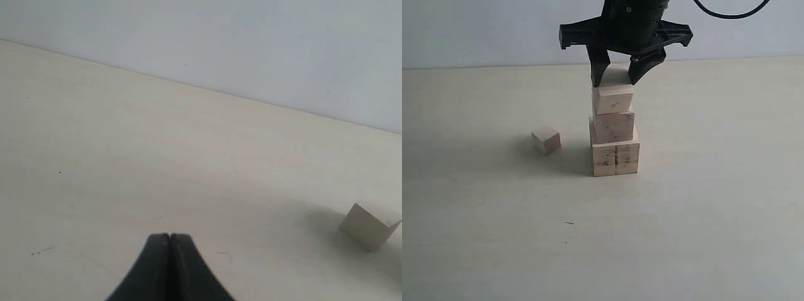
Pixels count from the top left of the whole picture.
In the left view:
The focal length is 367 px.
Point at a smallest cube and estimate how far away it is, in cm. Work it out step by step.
Pixel: (372, 225)
Opposite edges: (356, 240), (382, 207)
Apparent size = sqrt((382 - 356)^2 + (240 - 207)^2) = 42 px
True size: about 4.5 cm
Depth = focal length * true size / apparent size = 367 * 4.5 / 42 = 39.3 cm
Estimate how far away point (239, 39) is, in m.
0.612
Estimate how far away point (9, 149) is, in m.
0.432
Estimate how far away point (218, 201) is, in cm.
42.4
